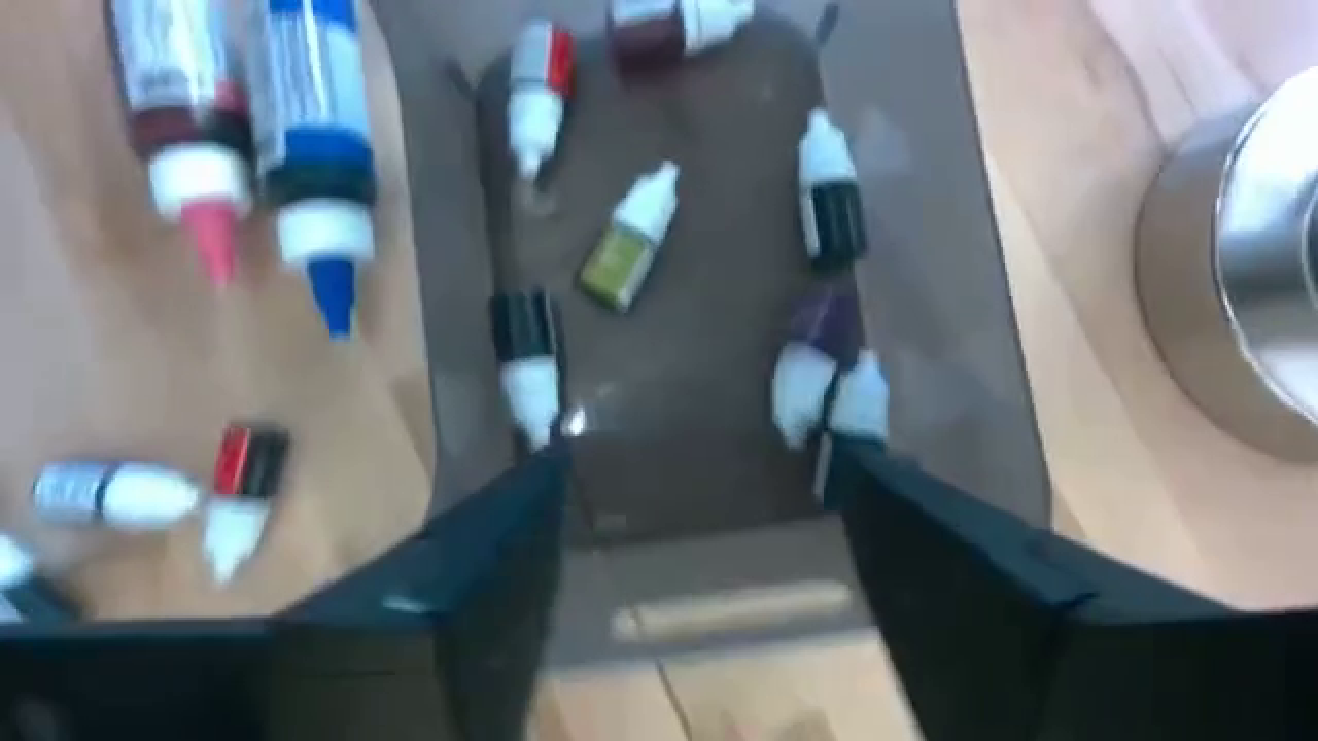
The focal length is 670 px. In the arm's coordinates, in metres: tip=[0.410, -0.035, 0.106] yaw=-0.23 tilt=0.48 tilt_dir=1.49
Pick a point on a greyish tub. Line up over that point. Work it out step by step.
Greyish tub: at (989, 309)
Where the gripper would land: (716, 465)
Gap right in the picture ~ 0.092 m
Gap up in the picture ~ 0.052 m
Picture right, in the arm's axes = (cos(yaw), sin(yaw)) = (cos(-0.23), sin(-0.23)) = (0.974, -0.228)
Picture up, in the arm's axes = (-sin(yaw), cos(yaw)) = (0.228, 0.974)
Move = gap right * picture right + gap up * picture up = 0.092 * (0.974, -0.228) + 0.052 * (0.228, 0.974) = (0.101, 0.030) m
Goal = tip + move = (0.410, -0.035) + (0.101, 0.030) = (0.511, -0.005) m
Distance to move = sqrt(0.101**2 + 0.030**2) = 0.105 m
Lined up before moving (within 0.02 m)? 0.105 >= 0.02, so no
